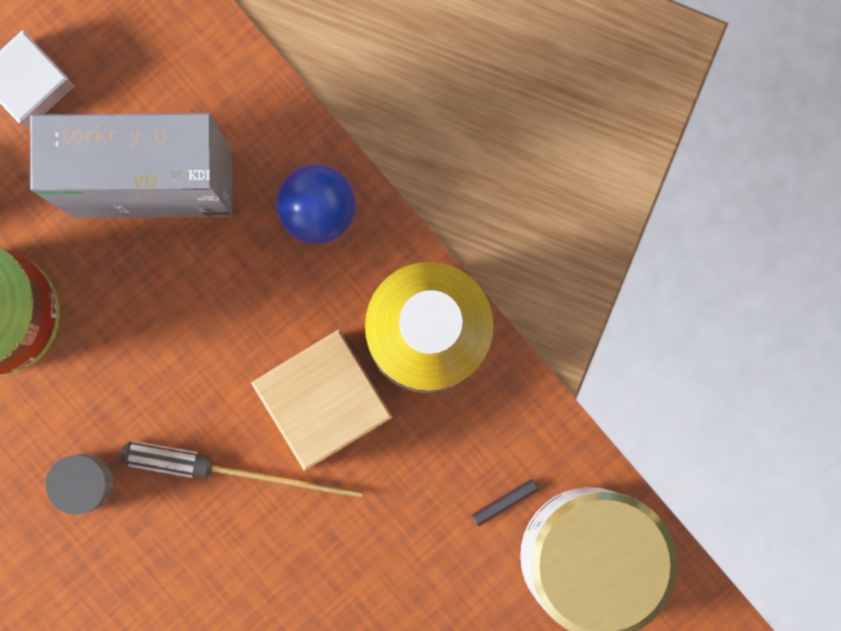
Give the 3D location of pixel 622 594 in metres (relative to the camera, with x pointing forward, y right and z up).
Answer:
(1.355, 0.101, -0.140)

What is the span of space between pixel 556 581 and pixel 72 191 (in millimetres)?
310

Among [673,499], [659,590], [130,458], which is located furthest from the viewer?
[673,499]

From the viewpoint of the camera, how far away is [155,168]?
4.253ft

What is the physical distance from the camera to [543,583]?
135.5cm

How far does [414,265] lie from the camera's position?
4.434ft

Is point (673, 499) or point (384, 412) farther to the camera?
point (673, 499)

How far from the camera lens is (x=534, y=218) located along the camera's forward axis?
1.475 m

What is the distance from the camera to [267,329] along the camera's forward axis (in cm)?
146.9

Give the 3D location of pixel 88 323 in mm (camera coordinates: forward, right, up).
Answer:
(1468, -181, -4)

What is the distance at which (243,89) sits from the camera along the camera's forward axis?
4.837 feet

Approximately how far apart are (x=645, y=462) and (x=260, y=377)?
986 millimetres

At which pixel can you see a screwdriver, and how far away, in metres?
[202,466], 1.452 metres

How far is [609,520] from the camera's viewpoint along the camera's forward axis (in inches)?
53.41

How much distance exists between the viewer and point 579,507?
1.357m

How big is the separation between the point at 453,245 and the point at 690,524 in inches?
36.68

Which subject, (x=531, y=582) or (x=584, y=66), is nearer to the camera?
(x=531, y=582)

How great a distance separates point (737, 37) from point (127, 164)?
3.828ft
